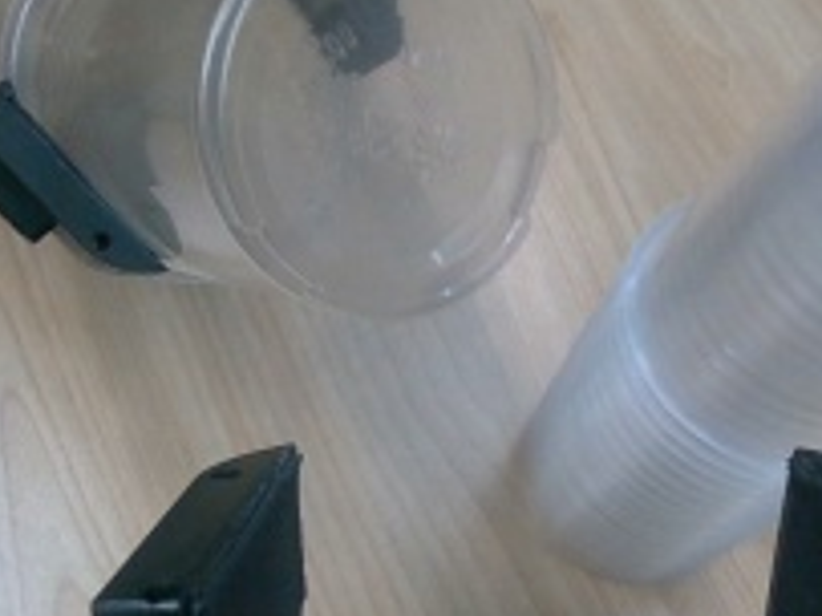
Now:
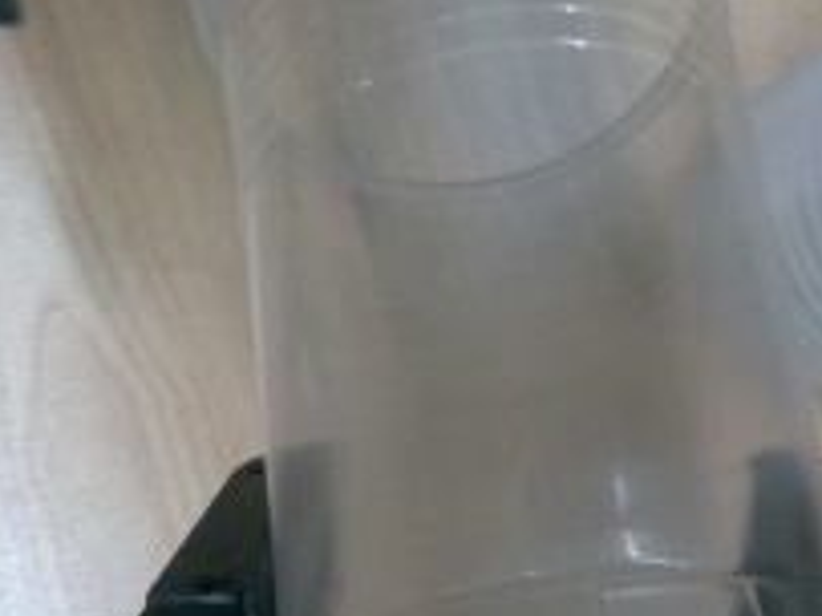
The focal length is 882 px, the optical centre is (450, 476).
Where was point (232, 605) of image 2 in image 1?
on the gripper
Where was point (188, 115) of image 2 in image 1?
[161, 450]
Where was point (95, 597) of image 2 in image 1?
out of view
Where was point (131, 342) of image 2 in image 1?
hidden
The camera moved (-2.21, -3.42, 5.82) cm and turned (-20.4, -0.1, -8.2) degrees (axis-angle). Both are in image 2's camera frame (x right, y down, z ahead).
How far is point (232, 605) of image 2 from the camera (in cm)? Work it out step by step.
Same point in image 1: it moves with the camera, so can't triangulate
Depth: about 7.4 cm
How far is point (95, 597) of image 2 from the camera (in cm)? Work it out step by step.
Same point in image 1: out of view, so can't triangulate
Depth: about 17.1 cm
